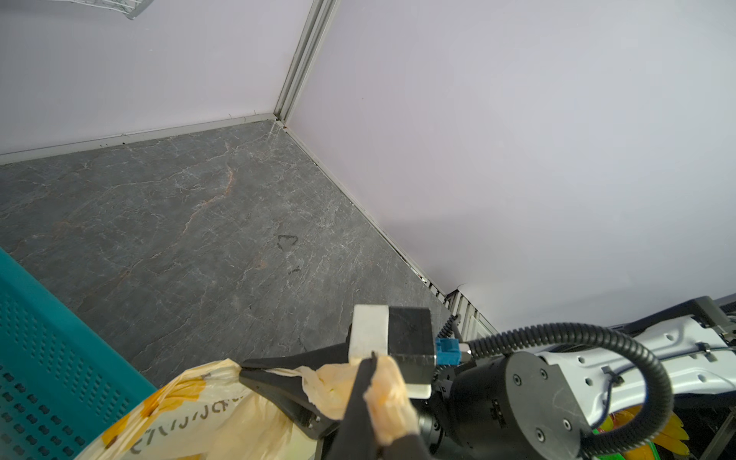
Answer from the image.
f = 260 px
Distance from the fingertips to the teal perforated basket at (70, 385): 14.0 in.
